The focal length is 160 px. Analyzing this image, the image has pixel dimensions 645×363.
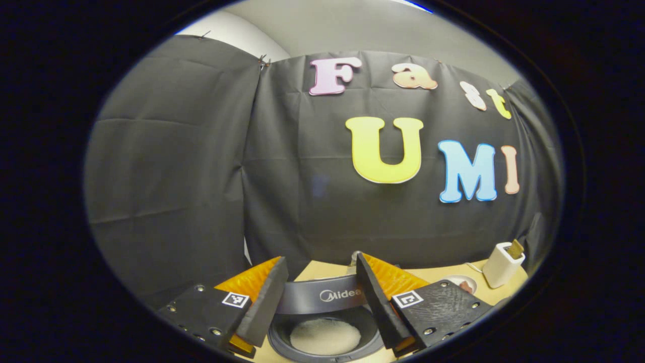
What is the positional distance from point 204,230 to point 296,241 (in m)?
0.463

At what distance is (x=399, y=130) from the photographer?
24.81 inches

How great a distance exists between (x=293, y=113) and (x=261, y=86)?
392 mm

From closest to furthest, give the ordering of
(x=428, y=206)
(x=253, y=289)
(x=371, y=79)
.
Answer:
(x=253, y=289) → (x=428, y=206) → (x=371, y=79)

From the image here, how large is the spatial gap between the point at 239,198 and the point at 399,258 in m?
0.888

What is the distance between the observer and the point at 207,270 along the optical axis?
0.526 m

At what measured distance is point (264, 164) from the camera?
771mm

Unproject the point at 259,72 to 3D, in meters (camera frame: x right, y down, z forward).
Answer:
(-0.453, -0.904, 0.827)

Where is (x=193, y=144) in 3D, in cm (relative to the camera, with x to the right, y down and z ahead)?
(-57.9, -19.6, 53.5)

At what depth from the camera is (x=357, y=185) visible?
0.671 m

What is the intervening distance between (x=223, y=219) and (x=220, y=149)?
0.390 metres

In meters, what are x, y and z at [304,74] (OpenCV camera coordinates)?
(-0.112, -0.758, 0.771)

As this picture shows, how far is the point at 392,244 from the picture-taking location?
65.1 centimetres

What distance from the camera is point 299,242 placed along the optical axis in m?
0.755

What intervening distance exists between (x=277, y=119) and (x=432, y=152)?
2.601 feet

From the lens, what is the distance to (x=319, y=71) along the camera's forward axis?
0.745 m

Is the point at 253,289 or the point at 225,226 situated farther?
the point at 225,226

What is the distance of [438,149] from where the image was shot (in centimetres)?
57.2

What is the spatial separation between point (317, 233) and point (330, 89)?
33.00 inches

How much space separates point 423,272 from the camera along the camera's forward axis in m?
0.543

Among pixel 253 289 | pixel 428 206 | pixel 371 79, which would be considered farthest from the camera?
pixel 371 79

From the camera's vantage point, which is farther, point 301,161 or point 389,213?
point 301,161

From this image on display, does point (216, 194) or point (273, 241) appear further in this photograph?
point (273, 241)
